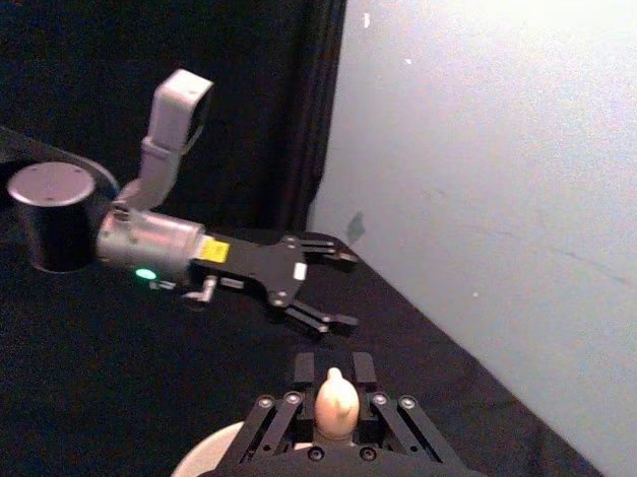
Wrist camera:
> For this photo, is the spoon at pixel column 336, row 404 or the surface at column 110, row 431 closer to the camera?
the spoon at pixel column 336, row 404
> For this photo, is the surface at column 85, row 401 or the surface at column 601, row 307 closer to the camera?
the surface at column 85, row 401
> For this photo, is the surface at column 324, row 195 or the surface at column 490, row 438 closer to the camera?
the surface at column 490, row 438
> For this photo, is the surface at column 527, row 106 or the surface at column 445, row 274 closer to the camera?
the surface at column 527, row 106
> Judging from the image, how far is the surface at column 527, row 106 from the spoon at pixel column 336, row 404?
47 centimetres
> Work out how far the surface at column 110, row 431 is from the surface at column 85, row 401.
4 centimetres
